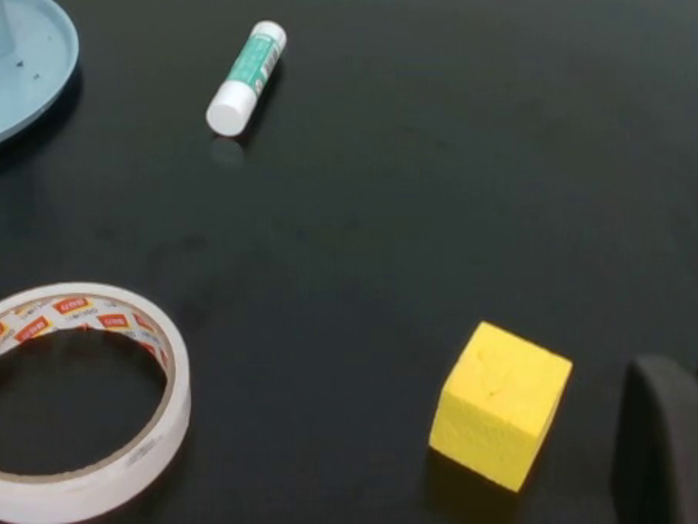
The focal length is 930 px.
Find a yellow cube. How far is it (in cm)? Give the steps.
Position in the image: (500, 404)
Edges: (466, 469), (527, 341)
Size in the image = √((527 − 466)² + (469 − 341)²) = 142 px
Actual size ≈ 5.1 cm
Depth = focal length × actual size / size in the image = 930 × 5.1 / 142 = 33.4 cm
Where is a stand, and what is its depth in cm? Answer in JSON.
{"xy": [37, 70], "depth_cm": 50.5}
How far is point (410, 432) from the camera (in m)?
0.351
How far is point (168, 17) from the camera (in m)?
0.563
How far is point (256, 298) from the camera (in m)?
0.397
